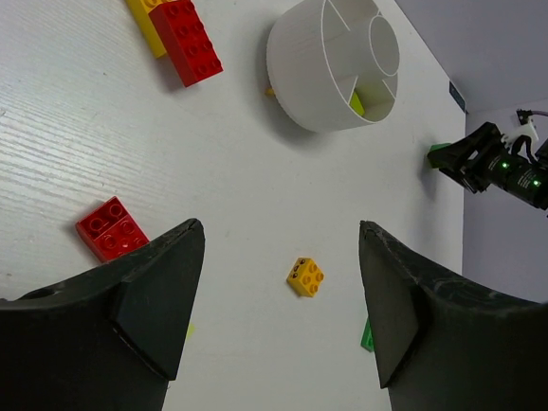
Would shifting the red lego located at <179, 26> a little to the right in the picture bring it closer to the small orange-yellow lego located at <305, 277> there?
yes
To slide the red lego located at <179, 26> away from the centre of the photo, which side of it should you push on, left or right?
right
